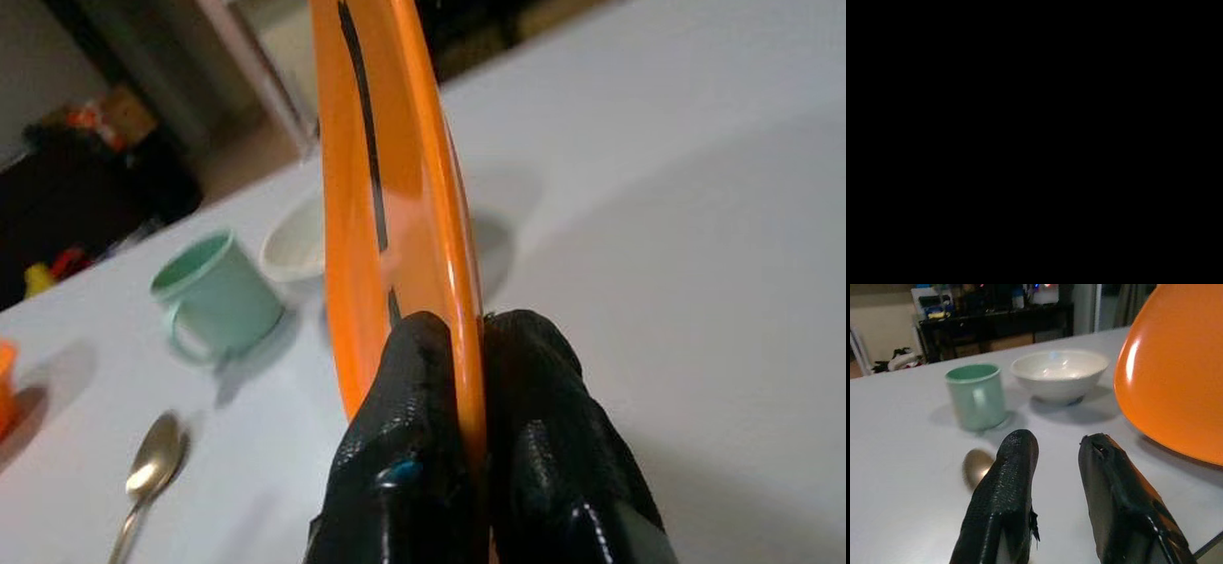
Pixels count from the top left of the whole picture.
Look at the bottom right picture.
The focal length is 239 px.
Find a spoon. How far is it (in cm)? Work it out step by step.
Location: (977, 466)
Endpoints: (964, 480), (985, 451)
Apparent size = √((985 - 964)² + (480 - 451)²) = 36 px
Actual size ≈ 4.1 cm
Distance = focal length × actual size / apparent size = 239 × 4.1 / 36 = 27.2 cm
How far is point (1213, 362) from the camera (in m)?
0.254
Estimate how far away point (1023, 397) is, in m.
0.438
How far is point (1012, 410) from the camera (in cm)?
39.6
